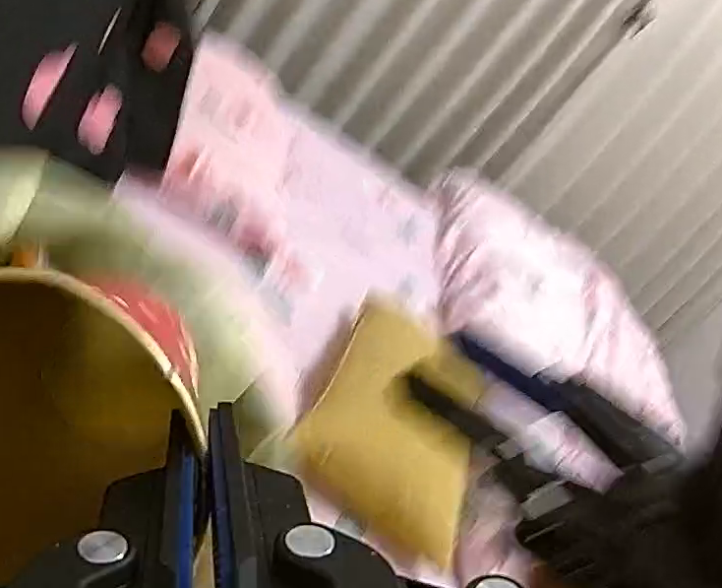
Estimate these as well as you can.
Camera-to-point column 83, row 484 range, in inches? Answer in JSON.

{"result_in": 5.1}

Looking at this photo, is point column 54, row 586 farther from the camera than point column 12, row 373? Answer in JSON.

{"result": false}

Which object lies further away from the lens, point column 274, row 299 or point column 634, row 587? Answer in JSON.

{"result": "point column 274, row 299"}

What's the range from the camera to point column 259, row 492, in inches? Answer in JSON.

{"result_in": 3.7}

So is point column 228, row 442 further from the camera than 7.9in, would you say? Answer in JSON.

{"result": false}

